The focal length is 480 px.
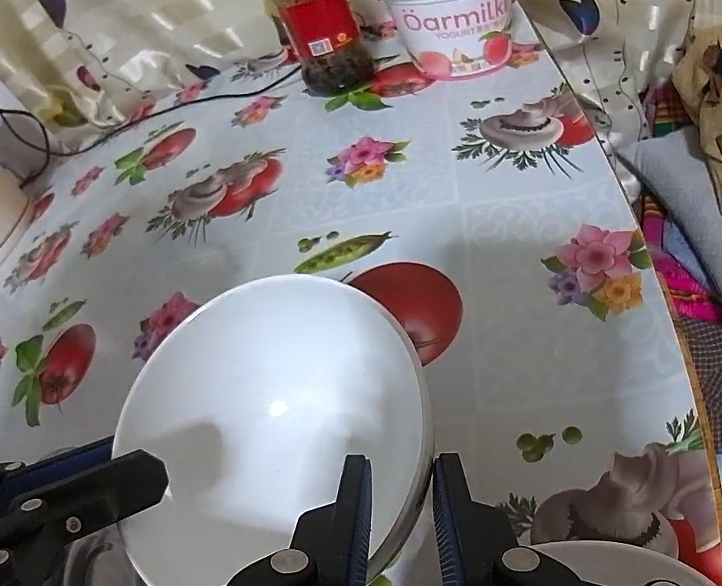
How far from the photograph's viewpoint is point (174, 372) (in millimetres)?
164

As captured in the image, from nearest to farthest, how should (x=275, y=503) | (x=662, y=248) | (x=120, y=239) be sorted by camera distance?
1. (x=275, y=503)
2. (x=120, y=239)
3. (x=662, y=248)

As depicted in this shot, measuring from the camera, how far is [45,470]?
0.129m

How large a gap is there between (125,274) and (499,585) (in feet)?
1.115

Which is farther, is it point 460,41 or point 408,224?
point 460,41

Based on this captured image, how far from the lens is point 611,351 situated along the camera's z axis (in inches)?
7.02

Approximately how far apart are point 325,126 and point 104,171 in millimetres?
302

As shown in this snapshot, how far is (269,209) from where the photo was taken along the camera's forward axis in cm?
31.5

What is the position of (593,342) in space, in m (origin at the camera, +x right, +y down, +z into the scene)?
(0.099, 0.020, 0.184)

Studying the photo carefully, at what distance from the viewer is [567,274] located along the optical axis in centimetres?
21.0

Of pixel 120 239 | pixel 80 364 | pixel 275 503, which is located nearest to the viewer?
pixel 275 503

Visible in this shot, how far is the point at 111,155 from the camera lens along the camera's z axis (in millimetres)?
514

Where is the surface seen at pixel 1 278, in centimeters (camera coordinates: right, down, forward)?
(-42.5, -3.1, 44.4)

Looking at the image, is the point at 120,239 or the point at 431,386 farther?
the point at 120,239

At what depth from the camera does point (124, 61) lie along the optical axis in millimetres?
483

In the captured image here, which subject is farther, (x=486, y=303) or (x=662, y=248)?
(x=662, y=248)

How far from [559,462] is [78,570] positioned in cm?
25.2

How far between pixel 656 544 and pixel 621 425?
0.049 m

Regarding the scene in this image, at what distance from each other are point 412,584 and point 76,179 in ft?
1.944

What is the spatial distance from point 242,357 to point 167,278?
16.8 centimetres

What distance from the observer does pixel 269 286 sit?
0.160 meters

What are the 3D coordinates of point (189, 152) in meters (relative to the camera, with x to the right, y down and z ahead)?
(-0.165, -0.138, 0.424)

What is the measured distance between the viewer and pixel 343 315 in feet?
0.503
